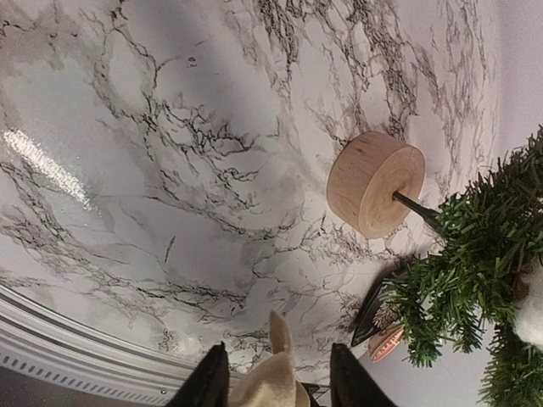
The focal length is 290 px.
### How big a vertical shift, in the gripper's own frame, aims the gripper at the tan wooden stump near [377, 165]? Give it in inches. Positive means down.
-0.8

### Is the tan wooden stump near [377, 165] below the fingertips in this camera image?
Nope.

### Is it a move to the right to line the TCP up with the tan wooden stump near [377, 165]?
Yep.

